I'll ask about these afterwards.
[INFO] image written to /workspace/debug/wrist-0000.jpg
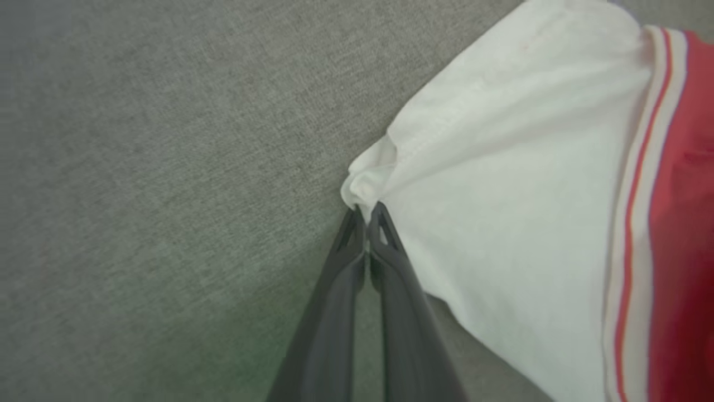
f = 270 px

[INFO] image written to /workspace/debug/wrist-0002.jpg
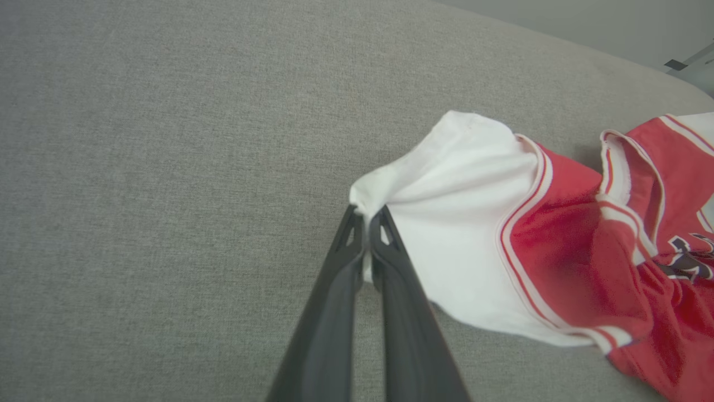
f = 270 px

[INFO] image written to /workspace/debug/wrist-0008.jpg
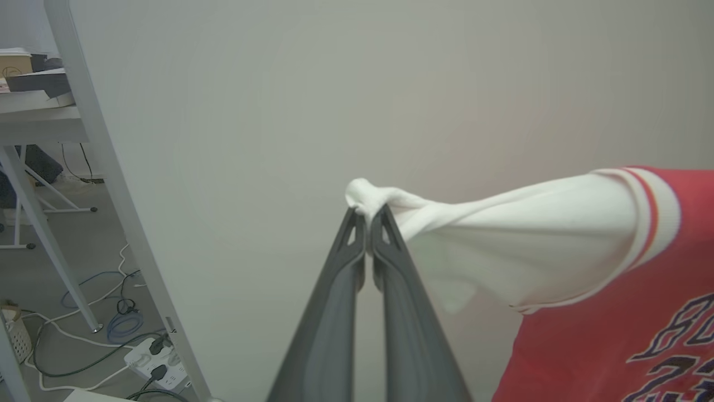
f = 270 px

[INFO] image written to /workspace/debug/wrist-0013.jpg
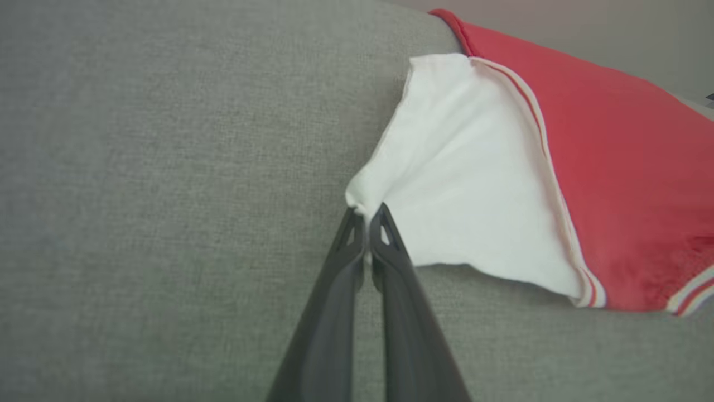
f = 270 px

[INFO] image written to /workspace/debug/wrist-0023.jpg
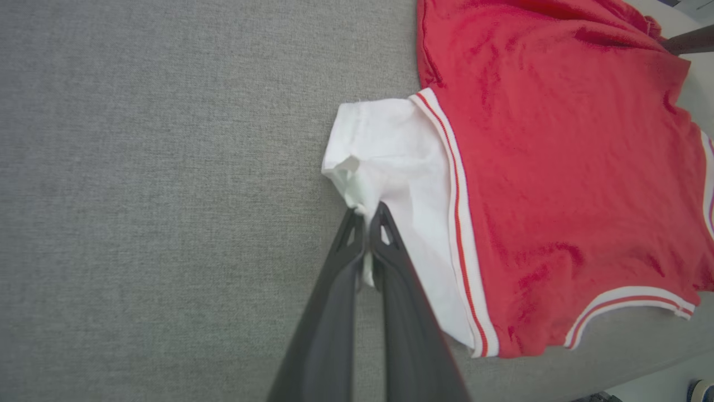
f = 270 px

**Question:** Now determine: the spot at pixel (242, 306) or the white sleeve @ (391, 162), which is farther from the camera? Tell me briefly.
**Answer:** The white sleeve @ (391, 162), by depth.

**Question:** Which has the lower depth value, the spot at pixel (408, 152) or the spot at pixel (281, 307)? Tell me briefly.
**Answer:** The spot at pixel (281, 307), it seems.

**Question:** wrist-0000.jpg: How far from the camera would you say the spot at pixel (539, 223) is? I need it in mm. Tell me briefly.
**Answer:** It's roughly 103 millimetres from the lens.

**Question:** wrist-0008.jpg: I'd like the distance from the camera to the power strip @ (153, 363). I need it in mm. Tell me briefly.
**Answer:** It's about 762 millimetres away.

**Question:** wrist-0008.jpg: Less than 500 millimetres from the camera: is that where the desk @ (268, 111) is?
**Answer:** yes

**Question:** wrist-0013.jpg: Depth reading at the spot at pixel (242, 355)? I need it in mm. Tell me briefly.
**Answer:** 103 millimetres or so.

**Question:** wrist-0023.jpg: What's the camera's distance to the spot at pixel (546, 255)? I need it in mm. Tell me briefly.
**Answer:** 179 millimetres, roughly.

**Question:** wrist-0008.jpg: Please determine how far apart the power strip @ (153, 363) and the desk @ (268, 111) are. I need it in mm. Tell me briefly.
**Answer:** Looks like 910 millimetres.

